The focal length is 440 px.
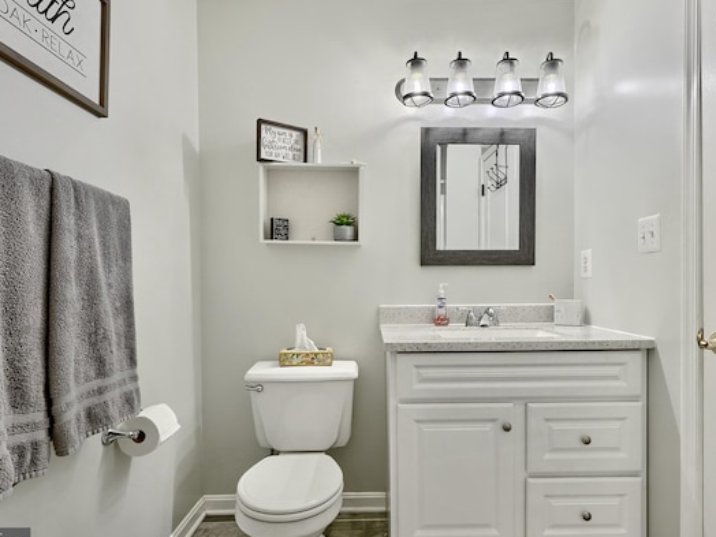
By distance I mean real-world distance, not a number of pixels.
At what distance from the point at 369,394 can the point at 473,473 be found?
2.28ft

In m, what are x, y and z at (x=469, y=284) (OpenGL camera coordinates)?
(0.54, -0.08, -2.11)

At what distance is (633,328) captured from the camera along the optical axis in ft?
5.21

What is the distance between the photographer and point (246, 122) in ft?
6.91

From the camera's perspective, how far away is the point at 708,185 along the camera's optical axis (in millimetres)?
1239

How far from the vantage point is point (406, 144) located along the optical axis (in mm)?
2097

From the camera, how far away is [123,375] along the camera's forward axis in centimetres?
125

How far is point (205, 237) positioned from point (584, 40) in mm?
1983

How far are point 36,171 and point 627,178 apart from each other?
1.84m

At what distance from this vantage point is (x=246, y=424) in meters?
2.12

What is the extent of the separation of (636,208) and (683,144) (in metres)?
0.31

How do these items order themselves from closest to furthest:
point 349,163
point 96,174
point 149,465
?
point 96,174 → point 149,465 → point 349,163

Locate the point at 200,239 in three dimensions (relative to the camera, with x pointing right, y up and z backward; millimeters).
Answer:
(-743, 136, -2094)

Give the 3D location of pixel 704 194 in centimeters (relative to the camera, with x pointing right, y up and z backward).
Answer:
(102, 22, -126)

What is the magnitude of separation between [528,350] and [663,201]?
0.66 meters

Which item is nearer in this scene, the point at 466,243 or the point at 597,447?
the point at 597,447

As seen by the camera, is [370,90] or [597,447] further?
[370,90]

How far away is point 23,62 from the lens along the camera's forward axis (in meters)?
1.01

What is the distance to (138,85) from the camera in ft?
5.06

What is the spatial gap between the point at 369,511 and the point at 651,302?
5.07 feet

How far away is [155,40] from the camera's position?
1660 mm

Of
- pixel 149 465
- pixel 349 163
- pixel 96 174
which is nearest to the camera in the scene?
pixel 96 174

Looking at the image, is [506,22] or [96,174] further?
[506,22]
